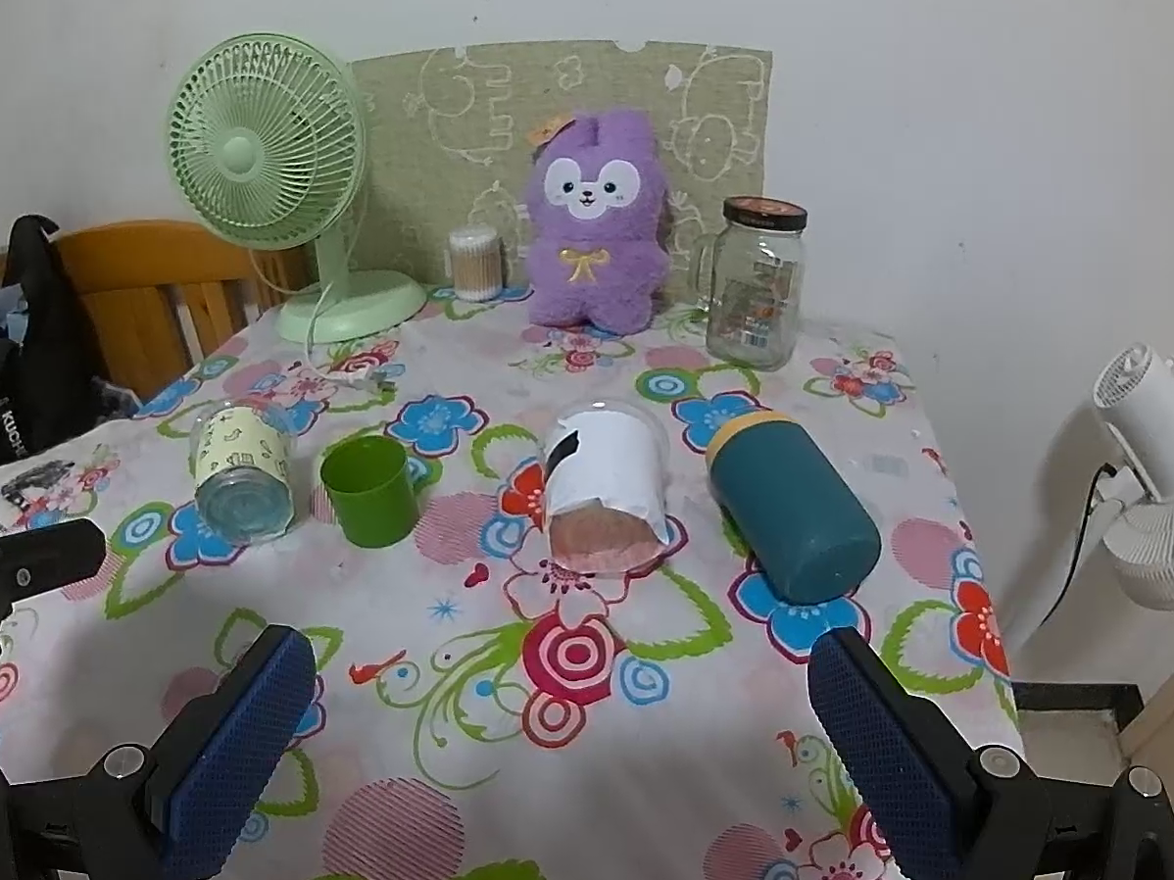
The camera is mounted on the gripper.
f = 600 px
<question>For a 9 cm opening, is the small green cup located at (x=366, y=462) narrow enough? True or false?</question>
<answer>true</answer>
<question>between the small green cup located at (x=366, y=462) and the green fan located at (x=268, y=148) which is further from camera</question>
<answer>green fan</answer>
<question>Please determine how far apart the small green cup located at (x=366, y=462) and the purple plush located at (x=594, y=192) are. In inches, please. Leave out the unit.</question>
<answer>13.3</answer>
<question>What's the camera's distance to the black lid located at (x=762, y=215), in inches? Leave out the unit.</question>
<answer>17.1</answer>
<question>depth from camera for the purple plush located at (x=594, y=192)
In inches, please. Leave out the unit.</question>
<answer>20.6</answer>
